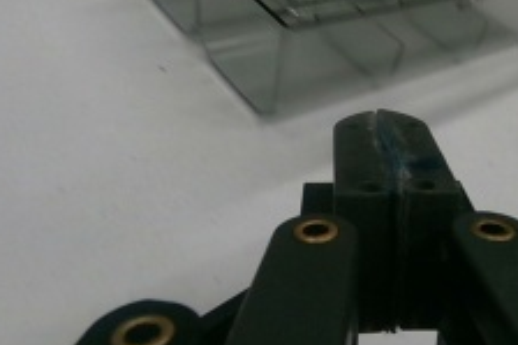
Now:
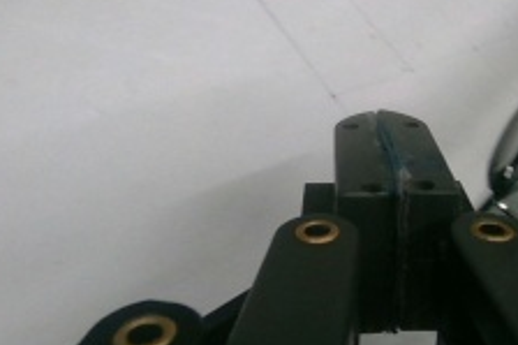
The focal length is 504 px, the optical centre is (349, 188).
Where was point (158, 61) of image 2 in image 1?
out of view
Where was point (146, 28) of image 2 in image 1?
out of view
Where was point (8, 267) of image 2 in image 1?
[5, 14]
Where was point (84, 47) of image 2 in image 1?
out of view
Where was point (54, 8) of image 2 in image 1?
out of view
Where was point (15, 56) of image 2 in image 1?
out of view
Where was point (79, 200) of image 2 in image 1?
out of view
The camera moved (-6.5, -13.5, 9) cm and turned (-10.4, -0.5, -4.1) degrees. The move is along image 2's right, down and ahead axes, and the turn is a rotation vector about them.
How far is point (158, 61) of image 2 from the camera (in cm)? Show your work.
Match in image 1: out of view, so can't triangulate
Depth ~ 13.8 cm
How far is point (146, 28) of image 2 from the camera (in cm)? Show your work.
Match in image 1: out of view, so can't triangulate
Depth ~ 14.3 cm
